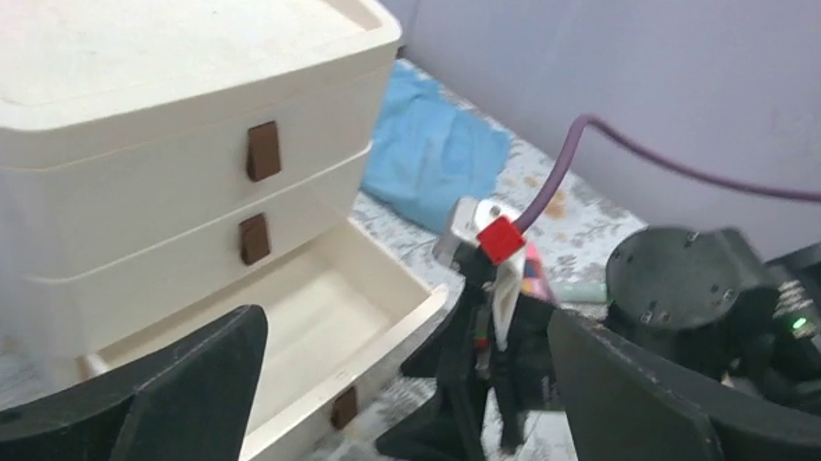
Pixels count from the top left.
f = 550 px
Suppose a sheet of paper hides the photo's right half. Would most of the brown drawer handle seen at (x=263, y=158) be hidden? no
Which side of the brown drawer handle do I nudge, left or right, so it ends up farther from the middle of the image? right
